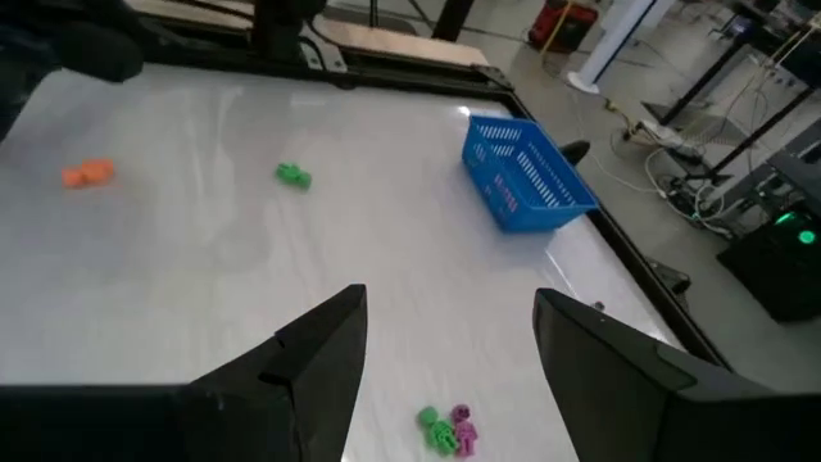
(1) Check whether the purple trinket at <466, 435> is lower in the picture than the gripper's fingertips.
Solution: yes
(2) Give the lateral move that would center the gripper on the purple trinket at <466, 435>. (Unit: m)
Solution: 0.028 meters to the right
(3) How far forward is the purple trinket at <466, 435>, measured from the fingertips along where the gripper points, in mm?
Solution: 132 millimeters
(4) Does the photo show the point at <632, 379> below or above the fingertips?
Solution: below
